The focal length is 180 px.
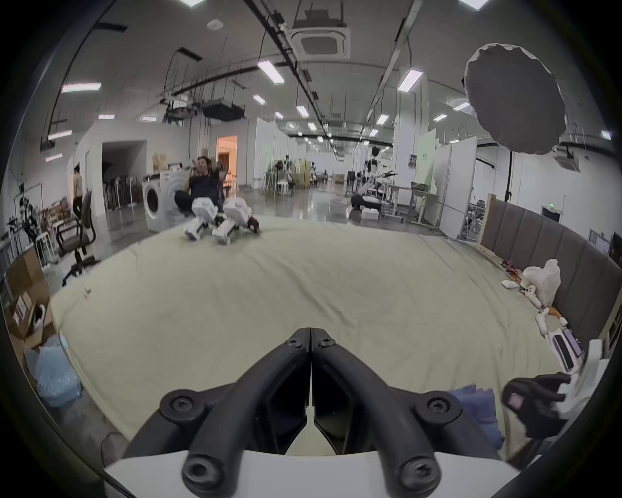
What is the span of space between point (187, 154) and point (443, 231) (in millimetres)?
8376

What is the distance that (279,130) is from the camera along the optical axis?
6197 millimetres

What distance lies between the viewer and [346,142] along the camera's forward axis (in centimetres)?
624.6

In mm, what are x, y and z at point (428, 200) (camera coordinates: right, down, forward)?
(2724, -1141, 3626)

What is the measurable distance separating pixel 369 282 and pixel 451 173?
3.444 metres

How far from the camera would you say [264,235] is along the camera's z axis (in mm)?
787

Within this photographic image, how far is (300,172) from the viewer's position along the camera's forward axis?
6.524m

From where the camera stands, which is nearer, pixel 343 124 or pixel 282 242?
pixel 282 242

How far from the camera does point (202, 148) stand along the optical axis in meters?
5.692

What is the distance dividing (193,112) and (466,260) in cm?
832.6

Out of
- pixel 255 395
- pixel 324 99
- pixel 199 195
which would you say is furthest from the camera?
pixel 324 99

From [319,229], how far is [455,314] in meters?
0.709

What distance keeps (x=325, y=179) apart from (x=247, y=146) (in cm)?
319.3

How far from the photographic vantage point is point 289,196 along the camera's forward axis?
5.428m

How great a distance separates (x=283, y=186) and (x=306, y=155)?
2.129 metres

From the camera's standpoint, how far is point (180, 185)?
1926mm

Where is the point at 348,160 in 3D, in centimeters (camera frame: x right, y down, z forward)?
(141.3, -343.6, 646.1)

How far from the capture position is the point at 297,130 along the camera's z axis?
21.098 ft

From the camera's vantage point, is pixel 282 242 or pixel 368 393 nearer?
pixel 368 393

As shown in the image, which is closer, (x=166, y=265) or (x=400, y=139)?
(x=166, y=265)

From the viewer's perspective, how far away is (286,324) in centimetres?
33.5

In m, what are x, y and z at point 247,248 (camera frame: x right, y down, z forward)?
(-0.232, -0.003, 0.647)

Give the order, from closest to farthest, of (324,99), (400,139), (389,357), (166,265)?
(389,357), (166,265), (400,139), (324,99)
